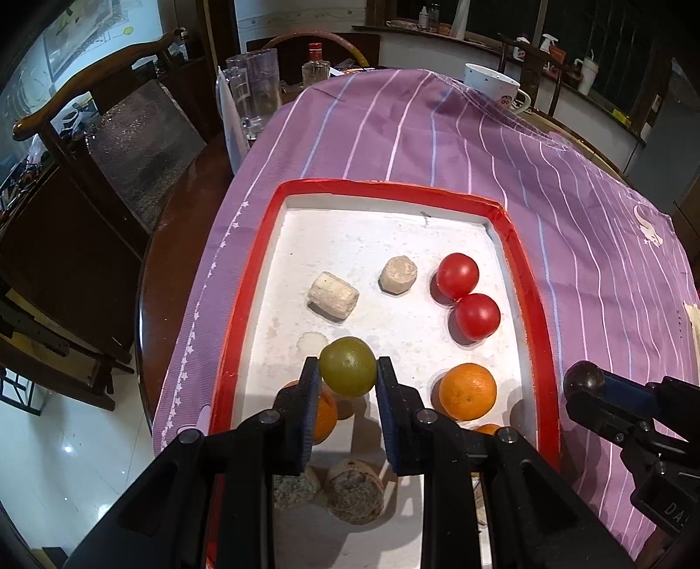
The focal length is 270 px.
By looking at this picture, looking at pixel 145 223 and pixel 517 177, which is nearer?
pixel 517 177

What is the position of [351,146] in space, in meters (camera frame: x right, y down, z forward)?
(0.003, -0.154, 0.249)

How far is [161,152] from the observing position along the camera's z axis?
15.20 inches

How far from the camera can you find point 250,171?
24.1 cm

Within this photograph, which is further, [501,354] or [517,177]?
[517,177]

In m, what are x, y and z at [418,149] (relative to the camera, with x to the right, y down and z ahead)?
(0.076, -0.158, 0.256)

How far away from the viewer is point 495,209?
205mm

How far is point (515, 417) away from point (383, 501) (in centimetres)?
10.7

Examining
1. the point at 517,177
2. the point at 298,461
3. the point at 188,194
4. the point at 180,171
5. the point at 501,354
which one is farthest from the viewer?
the point at 180,171

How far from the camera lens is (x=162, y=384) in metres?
0.18

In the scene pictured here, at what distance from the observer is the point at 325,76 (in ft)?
1.33

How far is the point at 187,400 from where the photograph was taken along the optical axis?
0.17 m

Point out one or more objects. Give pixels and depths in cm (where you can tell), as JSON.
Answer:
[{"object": "purple striped cloth", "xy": [590, 228]}, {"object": "wooden chair", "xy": [131, 127]}, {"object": "white mug", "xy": [491, 88], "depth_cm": 28.6}, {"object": "red-rimmed white tray", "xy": [376, 190], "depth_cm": 21.5}, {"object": "glass jug", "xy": [253, 91]}, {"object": "bottle", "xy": [315, 65], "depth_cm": 38.0}]

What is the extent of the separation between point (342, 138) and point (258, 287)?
18.4cm

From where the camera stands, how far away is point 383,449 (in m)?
0.14

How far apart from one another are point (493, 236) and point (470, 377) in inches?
5.71

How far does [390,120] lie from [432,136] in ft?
0.17

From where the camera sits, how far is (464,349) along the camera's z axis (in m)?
0.17
